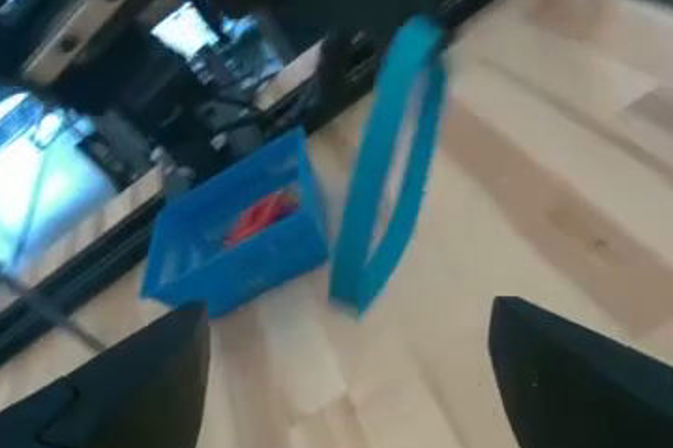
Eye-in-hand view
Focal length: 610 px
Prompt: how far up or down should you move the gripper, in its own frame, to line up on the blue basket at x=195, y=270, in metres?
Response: 0.133 down

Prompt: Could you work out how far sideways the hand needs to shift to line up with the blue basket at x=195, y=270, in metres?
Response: 0.089 to the left

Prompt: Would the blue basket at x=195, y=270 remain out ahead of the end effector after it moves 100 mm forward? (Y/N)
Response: Y

